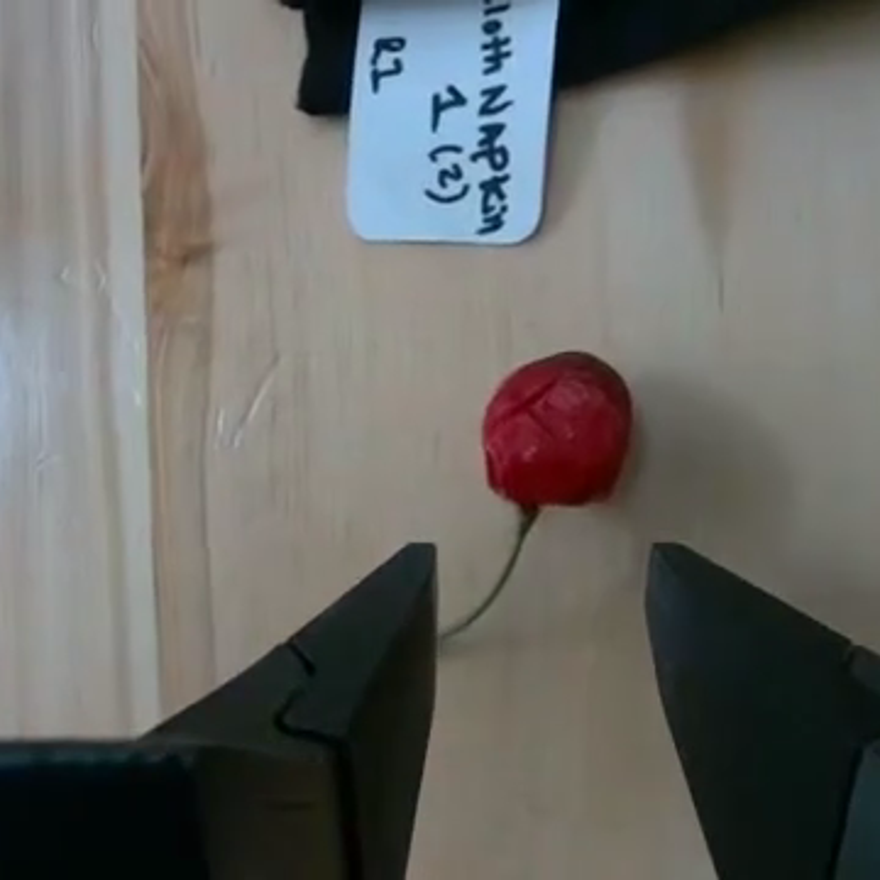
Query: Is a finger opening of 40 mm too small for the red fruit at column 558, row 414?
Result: no
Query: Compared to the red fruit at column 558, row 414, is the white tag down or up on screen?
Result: up
